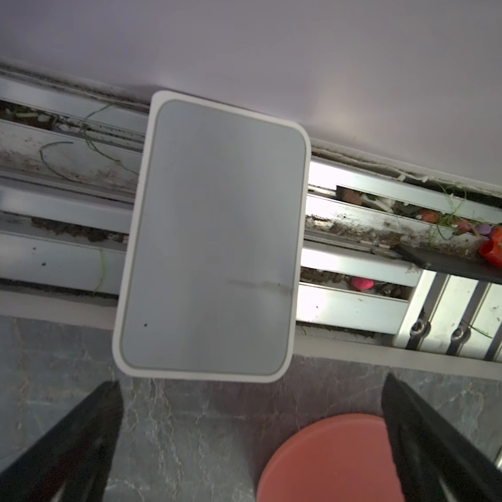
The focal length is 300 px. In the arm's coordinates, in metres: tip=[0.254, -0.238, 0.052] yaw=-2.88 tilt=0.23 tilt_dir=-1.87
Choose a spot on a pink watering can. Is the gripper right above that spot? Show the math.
Pink watering can: at (324, 459)
Going straight down, the gripper lands at: (241, 347)
Gap right in the image ≈ 0.046 m
Gap up in the image ≈ -0.084 m
Image right, in the arm's axes = (cos(yaw), sin(yaw)) = (cos(-2.88), sin(-2.88)) = (-0.966, -0.259)
Image up, in the arm's axes = (-sin(yaw), cos(yaw)) = (0.259, -0.966)
Move = gap right × image right + gap up × image up = 0.046 × (-0.966, -0.259) + (-0.084) × (0.259, -0.966) = (-0.066, 0.069) m
New position = tip + move = (0.254, -0.238) + (-0.066, 0.069) = (0.188, -0.169) m
Distance to move = √((-0.066)² + 0.069²) = 0.095 m
Lined up (within 0.02 m)? 0.095 ≥ 0.02, so no
